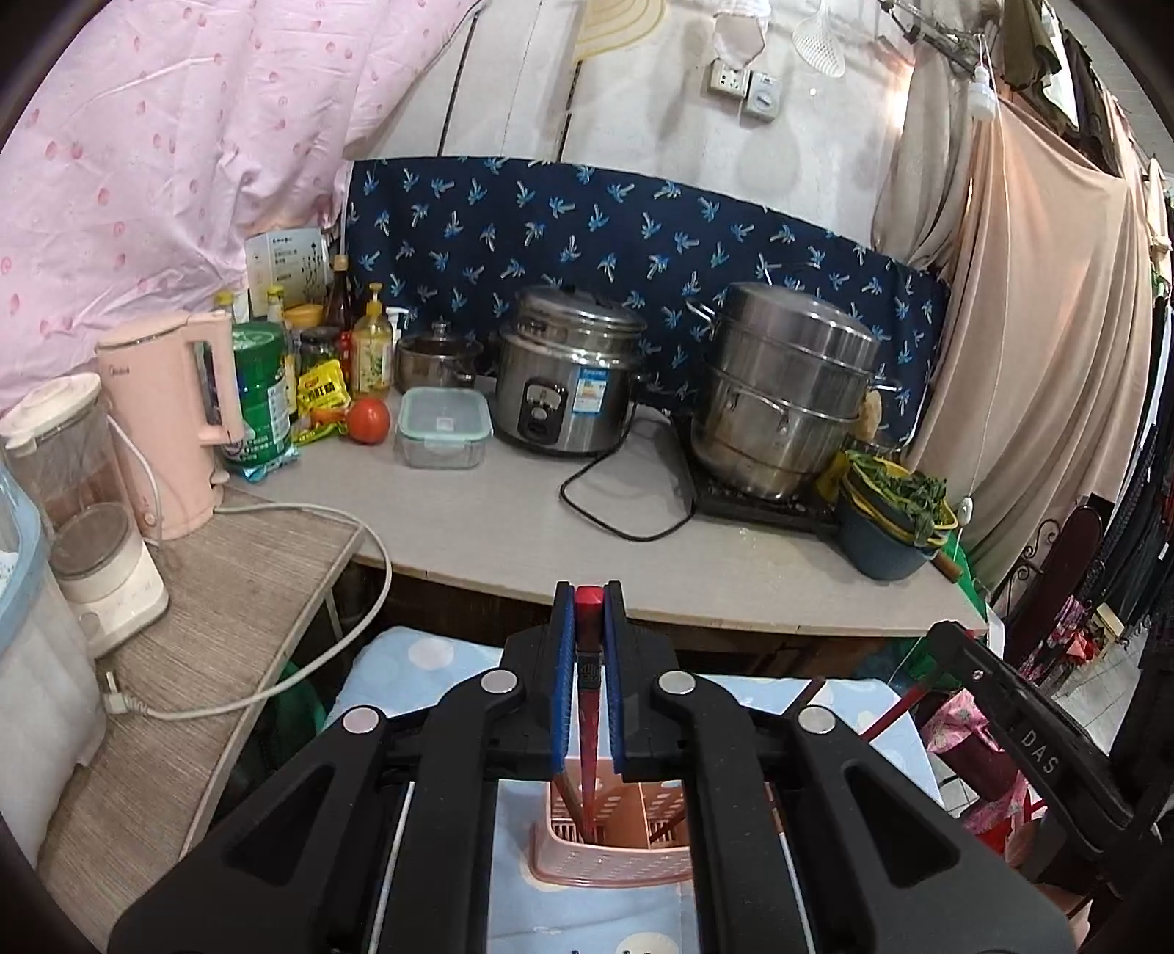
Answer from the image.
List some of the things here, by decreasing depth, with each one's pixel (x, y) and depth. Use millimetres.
1. small metal pot: [439, 358]; 825 mm
2. yellow sauce bottle: [372, 337]; 758 mm
3. silver rice cooker: [570, 363]; 679 mm
4. red tomato: [368, 419]; 666 mm
5. glass food container: [437, 428]; 644 mm
6. stainless steel steamer pot: [788, 373]; 591 mm
7. yellow sauce bottle: [275, 292]; 564 mm
8. green can: [259, 346]; 457 mm

